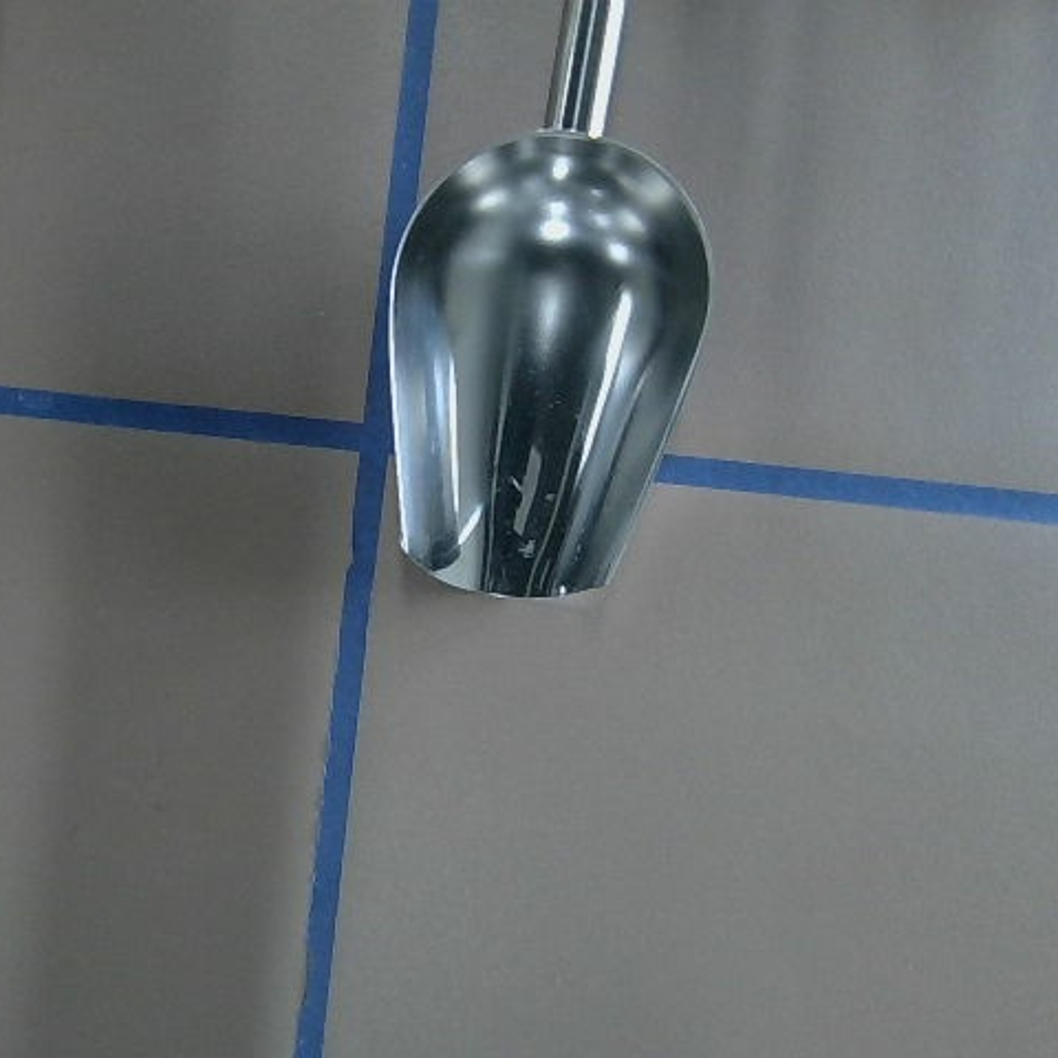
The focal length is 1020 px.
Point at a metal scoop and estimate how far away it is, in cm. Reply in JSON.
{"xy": [552, 375], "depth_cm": 31.7}
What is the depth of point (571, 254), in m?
0.308
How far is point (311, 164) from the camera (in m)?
0.353
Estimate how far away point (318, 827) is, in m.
0.360
